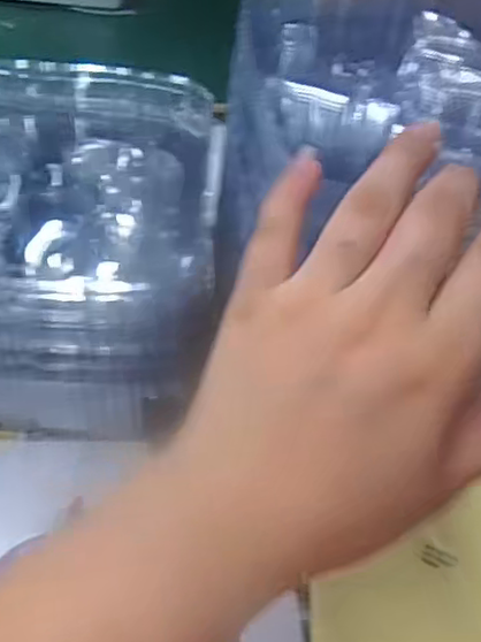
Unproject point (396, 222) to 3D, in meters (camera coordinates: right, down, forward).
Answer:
(0.043, -0.028, 0.207)

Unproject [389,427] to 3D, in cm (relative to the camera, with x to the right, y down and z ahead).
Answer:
(3.8, 2.7, 19.8)

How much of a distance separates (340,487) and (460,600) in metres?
0.222

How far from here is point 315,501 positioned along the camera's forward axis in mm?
198

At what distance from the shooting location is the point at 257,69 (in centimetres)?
34.4

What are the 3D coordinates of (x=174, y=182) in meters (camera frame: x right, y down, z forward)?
(-0.036, -0.076, 0.392)

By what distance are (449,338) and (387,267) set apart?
2.4 cm

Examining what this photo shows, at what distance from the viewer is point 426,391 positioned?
198mm

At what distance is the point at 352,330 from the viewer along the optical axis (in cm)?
20.1

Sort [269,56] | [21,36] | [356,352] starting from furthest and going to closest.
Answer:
[21,36] → [269,56] → [356,352]

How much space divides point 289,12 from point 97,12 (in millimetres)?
466

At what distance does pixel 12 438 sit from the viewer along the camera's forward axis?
1.336 feet

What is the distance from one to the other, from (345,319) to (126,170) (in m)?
0.221

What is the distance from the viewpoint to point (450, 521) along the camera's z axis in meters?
0.406

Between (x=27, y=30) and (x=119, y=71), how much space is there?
37.1 cm

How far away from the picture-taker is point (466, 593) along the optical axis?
386 mm

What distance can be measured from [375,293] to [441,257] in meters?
0.021

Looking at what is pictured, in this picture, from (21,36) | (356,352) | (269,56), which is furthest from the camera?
(21,36)

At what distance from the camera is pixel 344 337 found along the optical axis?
0.658 feet

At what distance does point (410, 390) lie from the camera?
0.198 m

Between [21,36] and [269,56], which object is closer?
[269,56]
